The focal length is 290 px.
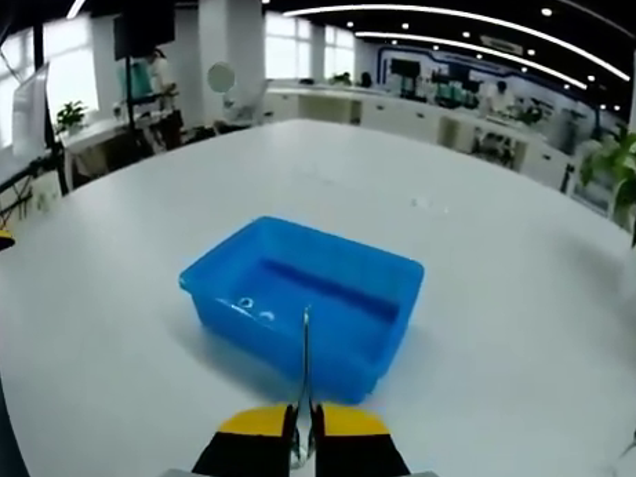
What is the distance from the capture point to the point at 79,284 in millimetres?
260

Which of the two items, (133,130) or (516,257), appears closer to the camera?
(516,257)

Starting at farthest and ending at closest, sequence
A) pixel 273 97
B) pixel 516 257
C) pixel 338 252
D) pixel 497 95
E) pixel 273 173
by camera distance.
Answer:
pixel 497 95
pixel 273 97
pixel 273 173
pixel 516 257
pixel 338 252

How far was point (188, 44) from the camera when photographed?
11.566ft

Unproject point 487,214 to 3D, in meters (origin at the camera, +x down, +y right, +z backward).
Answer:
(-0.050, 0.307, -0.465)

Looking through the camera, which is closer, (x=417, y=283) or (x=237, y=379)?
(x=237, y=379)

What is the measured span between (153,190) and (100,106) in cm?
411.3

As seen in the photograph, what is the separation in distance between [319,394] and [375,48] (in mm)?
6960

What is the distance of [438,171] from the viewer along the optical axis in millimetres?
646

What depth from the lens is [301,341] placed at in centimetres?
17.2

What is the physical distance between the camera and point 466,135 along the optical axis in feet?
11.26

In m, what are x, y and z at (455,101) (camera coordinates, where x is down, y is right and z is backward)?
(-2.522, 2.501, -4.454)

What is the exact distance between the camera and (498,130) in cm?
220.9

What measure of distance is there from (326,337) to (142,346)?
0.16m

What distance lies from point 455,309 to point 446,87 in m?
5.51

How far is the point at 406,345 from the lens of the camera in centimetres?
22.6

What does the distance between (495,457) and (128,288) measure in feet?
1.22

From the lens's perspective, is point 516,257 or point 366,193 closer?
point 516,257

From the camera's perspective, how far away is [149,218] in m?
0.40

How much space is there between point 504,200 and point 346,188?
1.159ft

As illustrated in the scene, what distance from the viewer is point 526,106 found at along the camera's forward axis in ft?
13.56

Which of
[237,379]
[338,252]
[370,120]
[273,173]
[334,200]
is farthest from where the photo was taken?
[370,120]

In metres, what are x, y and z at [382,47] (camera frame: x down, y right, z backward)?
(-4.257, 1.478, -5.362)
